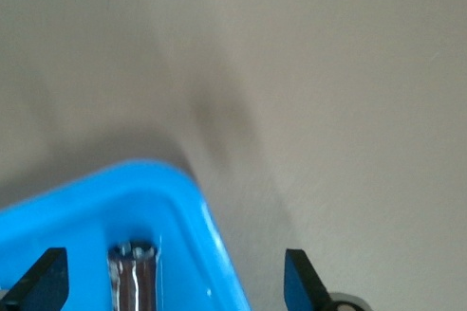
(1) How far is it from the fingertips to the tray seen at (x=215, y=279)? In inches, please. Spell it out.
Solution: two inches
(2) Which way should I jog the tool to line it up with the dark electrolytic capacitor, left or right?
Solution: left
(3) Camera distance of the dark electrolytic capacitor? In inches, please. Spell it out.
Solution: eight inches
